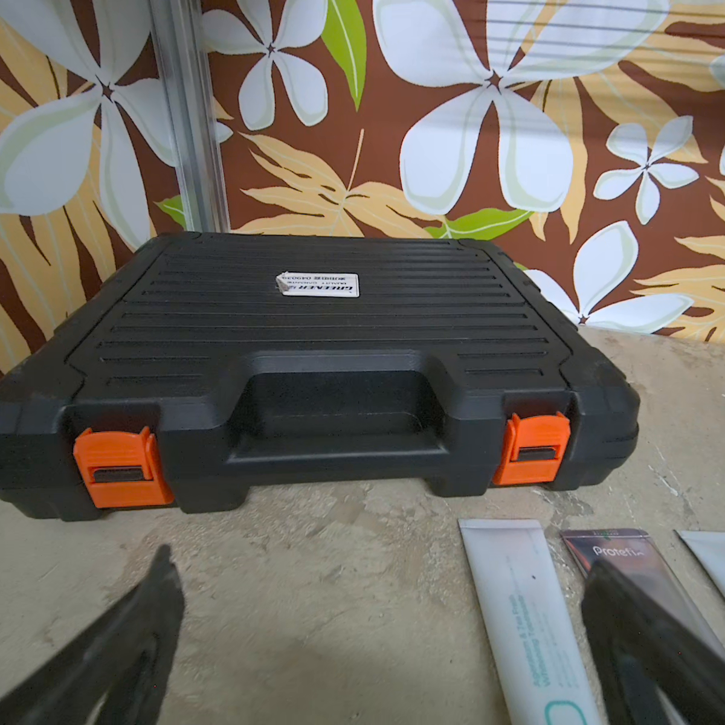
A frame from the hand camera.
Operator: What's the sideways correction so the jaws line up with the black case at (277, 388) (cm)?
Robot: 6.6 cm left.
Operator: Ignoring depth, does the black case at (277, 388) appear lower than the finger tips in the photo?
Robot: No.
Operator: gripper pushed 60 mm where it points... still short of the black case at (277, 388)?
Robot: yes
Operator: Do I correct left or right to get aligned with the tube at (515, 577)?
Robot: Right, as far as I can tell.
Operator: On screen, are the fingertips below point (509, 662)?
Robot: No.
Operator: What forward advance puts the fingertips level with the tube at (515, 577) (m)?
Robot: That'd be 0.077 m.
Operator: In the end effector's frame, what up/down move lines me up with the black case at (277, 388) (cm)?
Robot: It's 3.8 cm down in the gripper's frame.
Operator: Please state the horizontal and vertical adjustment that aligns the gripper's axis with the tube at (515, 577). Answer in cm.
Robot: Shift 6.6 cm right and 10.4 cm down.
